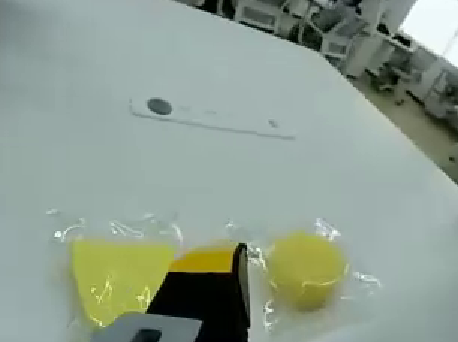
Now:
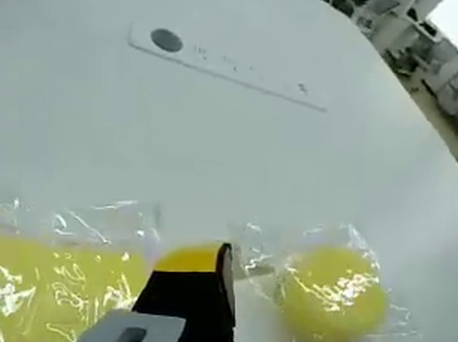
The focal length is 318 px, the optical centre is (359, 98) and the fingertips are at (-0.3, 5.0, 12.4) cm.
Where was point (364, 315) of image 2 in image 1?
[335, 282]
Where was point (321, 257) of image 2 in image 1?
[294, 239]
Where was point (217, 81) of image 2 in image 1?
[204, 131]
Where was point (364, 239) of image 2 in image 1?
[332, 227]
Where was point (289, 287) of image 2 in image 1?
[271, 261]
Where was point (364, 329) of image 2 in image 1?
[337, 293]
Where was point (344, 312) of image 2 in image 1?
[318, 280]
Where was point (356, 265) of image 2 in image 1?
[325, 244]
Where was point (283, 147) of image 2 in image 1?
[262, 171]
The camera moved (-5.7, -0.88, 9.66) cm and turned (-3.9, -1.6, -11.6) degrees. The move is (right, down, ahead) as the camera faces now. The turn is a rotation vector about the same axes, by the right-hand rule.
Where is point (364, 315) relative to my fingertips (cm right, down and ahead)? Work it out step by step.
In image 1: (335, 282)
Lens distortion: too large to triangulate
Estimated depth ≈ 18.3 cm
Right of the camera ≈ 0.3 cm
Down from the camera ≈ 15.1 cm
Offset = (right, down, depth) − fingertips = (0.3, 15.1, 18.3) − (-0.3, 5.0, 12.4) = (0.6, 10.1, 5.9) cm
Between the fingers? no
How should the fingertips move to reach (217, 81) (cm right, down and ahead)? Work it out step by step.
In image 1: (204, 131)
Lens distortion: too large to triangulate
Estimated depth ≈ 32.7 cm
Right of the camera ≈ -15.7 cm
Down from the camera ≈ -1.9 cm
Offset = (right, down, depth) − fingertips = (-15.7, -1.9, 32.7) − (-0.3, 5.0, 12.4) = (-15.4, -6.9, 20.3) cm
Between the fingers? no
